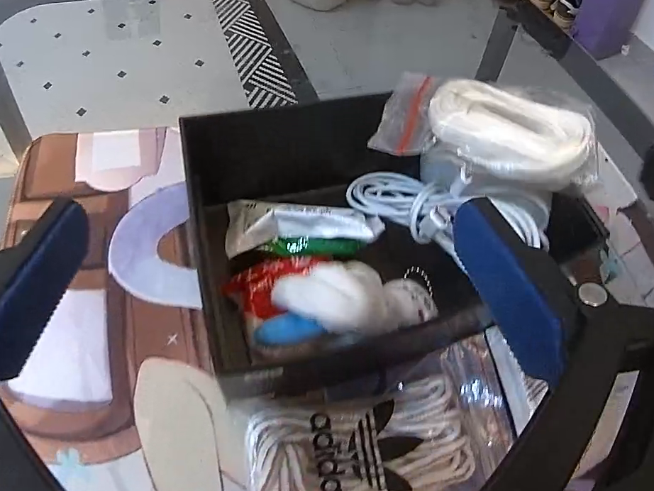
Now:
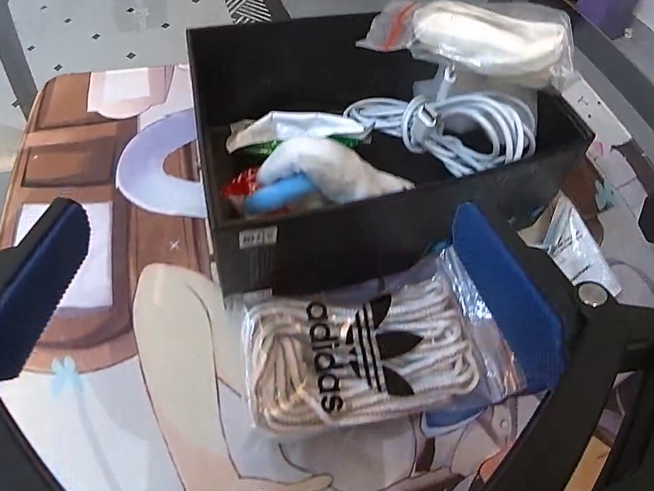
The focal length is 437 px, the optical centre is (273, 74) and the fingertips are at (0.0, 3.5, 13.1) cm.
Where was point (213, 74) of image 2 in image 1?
[209, 160]
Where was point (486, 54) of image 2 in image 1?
[508, 158]
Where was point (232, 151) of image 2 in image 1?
[232, 256]
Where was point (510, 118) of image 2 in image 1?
[526, 226]
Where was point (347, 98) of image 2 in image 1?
[350, 174]
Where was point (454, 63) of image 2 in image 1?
[472, 164]
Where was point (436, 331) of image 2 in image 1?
[437, 431]
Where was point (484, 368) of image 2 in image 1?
[480, 456]
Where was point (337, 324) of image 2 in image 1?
[340, 432]
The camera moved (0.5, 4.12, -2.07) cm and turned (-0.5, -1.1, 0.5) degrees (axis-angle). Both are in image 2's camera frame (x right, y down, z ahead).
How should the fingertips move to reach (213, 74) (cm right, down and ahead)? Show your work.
In image 1: (209, 160)
Lens distortion: small
Corrected for the turn = (209, 160) rotated by (0.5, 1.1, -0.5) degrees = (218, 156)
Parallax in y = 156 - 74 = 82 px
Pixels from centre = 156 - 74 = 82 px
Depth = (focal length × move down - pixels from centre × move ahead) / parallax = (437 × 4.12 - 82 × (-2.07)) / 82 = (1800.44 - (-169.74)) / 82 = 1970.18 / 82 = 24.0 cm
Right of the camera = (x - centre x) × depth / focal length = (213 - 273) × 24.0 / 437 = -3.3 cm
Down from the camera = (y - centre y) × depth / focal length = (74 - 74) × 24.0 / 437 = 0.0 cm
From the fingertips = (right, down, depth) - fingertips = (-3.3, 0.0, 24.0) - (0.0, 3.5, 13.1) = (-3.3, -3.5, 10.9) cm
Would closing now pinch that exact spot? no
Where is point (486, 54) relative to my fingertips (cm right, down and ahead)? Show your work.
In image 1: (508, 158)
Lens distortion: too large to triangulate
Depth ≈ 17.7 cm
Right of the camera ≈ 9.4 cm
Down from the camera ≈ -0.9 cm
From the fingertips = (right, down, depth) - fingertips = (9.4, -0.9, 17.7) - (0.0, 3.5, 13.1) = (9.4, -4.4, 4.6) cm
Would closing now pinch that exact spot? no
